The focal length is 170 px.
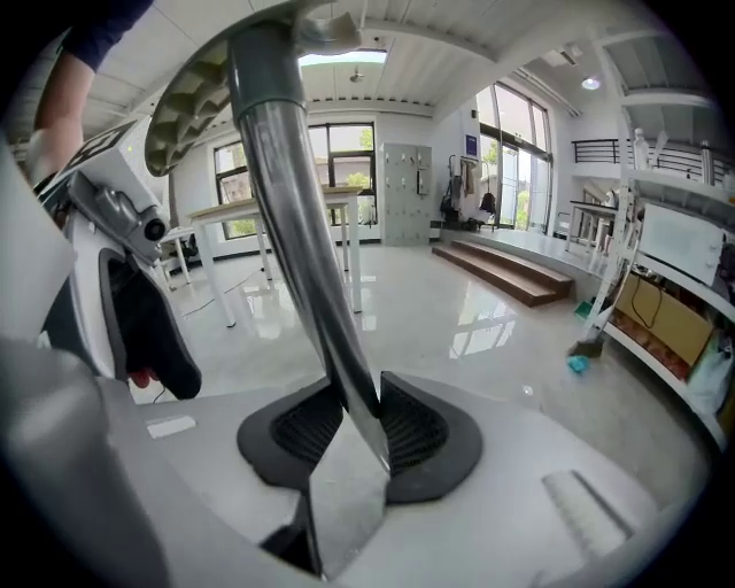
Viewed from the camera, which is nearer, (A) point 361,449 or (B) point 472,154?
(A) point 361,449

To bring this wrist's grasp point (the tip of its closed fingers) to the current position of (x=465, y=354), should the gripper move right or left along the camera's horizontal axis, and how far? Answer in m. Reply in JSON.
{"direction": "right", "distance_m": 0.472}

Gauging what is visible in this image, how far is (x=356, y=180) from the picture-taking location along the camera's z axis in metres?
3.097

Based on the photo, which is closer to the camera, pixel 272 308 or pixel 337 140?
pixel 272 308

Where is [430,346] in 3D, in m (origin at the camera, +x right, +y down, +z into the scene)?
(0.311, 0.267, 0.795)

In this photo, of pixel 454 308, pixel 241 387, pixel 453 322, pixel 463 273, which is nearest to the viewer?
pixel 241 387

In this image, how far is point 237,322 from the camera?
1.029 metres

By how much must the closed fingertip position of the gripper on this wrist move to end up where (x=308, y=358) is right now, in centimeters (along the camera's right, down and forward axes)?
(-26.2, 26.2, 65.1)

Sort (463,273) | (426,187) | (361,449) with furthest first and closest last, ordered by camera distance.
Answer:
(426,187)
(463,273)
(361,449)

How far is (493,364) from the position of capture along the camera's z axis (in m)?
0.636

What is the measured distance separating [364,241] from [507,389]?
3.227m

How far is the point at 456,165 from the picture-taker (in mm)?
2611

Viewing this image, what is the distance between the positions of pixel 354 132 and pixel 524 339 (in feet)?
13.180

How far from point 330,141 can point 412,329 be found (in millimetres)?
3708

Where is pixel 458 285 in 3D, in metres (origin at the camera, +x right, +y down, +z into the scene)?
(0.805, -0.052, 1.403)

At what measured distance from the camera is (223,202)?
2886 mm

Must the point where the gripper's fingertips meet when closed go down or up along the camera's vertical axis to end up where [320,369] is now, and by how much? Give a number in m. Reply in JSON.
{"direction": "down", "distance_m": 0.283}

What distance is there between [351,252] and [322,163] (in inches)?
121.71

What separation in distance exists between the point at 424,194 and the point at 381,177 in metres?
0.796

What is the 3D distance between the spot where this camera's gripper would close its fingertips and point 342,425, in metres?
0.542

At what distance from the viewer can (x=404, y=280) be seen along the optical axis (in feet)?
5.094

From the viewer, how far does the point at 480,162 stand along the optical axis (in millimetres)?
2615

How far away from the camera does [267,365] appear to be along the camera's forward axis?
2.329 feet

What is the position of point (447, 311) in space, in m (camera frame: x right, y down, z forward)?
(0.522, 0.131, 1.052)

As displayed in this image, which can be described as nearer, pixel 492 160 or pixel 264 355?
pixel 264 355

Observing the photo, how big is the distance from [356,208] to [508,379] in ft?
3.454

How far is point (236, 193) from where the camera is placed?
9.391ft
